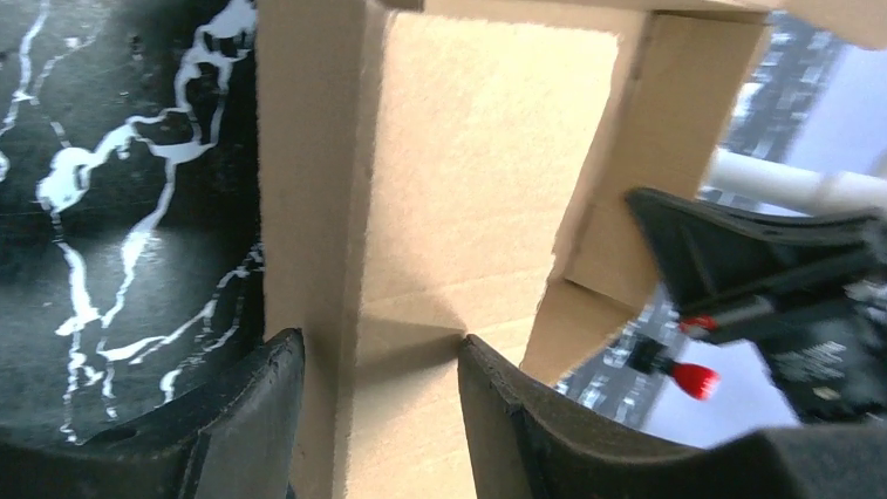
Suppose the gripper grabbed at its current spot and missed the white pipe seen at 804,191; from the camera's view, was the white pipe seen at 804,191 to the right or left of the miss?
right
If the white pipe seen at 804,191 were pushed directly away from the centre of the photo, which way would it move in the image, left or right?
right
